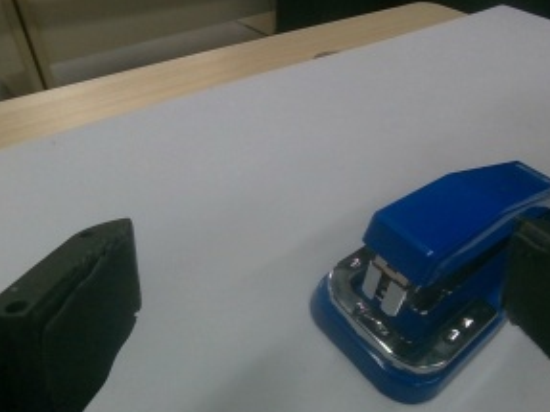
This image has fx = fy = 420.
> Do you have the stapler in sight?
yes
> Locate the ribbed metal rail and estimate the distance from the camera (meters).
no ribbed metal rail in this image
